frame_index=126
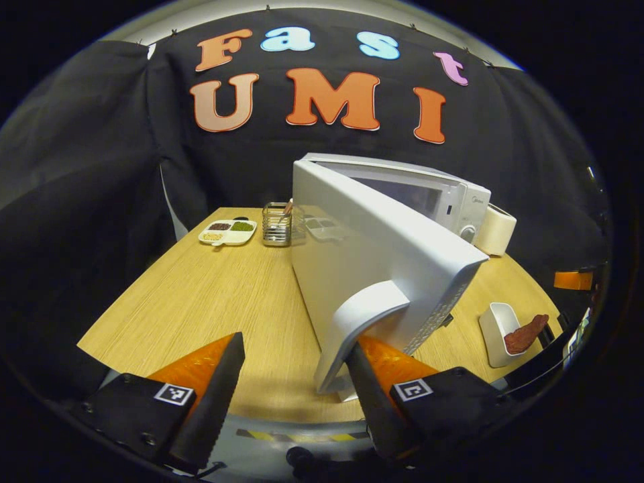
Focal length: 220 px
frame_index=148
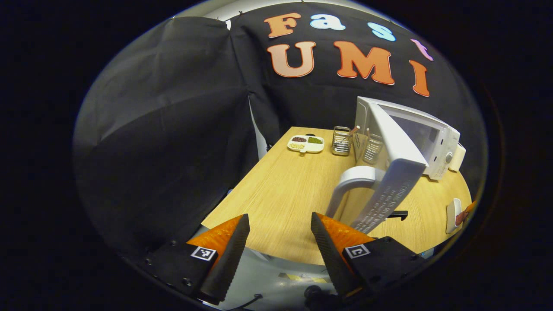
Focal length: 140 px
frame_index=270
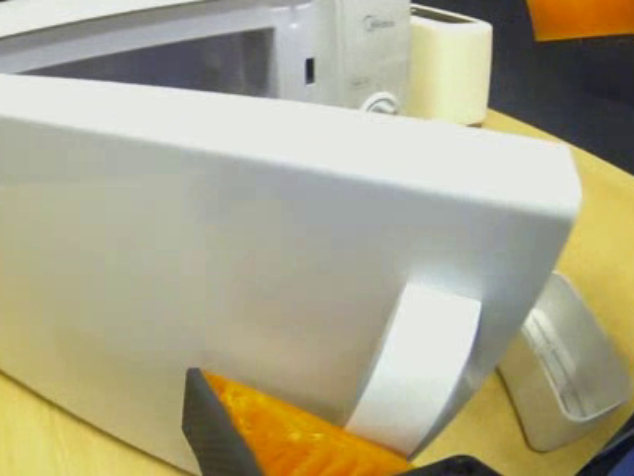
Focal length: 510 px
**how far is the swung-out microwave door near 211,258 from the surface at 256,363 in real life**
They're about 2.0 inches apart.

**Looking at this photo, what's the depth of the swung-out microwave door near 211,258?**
Depth: 6.0 inches.

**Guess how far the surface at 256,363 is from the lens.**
About 6.9 inches from the camera.

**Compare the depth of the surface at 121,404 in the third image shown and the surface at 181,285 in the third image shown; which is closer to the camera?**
It looks like the surface at 181,285 in the third image shown is nearer.

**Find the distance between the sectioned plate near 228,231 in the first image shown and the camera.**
Roughly 25.1 inches.

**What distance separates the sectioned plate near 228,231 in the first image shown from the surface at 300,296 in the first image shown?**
About 14.6 inches apart.

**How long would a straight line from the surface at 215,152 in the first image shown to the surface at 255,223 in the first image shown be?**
Best guess: 19.6 inches.

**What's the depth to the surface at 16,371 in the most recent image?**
I'd say 11.8 inches.

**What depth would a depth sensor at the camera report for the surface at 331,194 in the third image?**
4.9 inches or so.

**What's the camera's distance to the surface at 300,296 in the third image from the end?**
16.8 inches or so.

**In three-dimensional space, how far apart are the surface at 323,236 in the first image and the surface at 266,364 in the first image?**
About 9.2 inches, straight-line.

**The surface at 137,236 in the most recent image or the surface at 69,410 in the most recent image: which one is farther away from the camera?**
The surface at 69,410 in the most recent image, I'd say.

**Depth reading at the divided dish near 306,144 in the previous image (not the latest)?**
That's 25.7 inches.

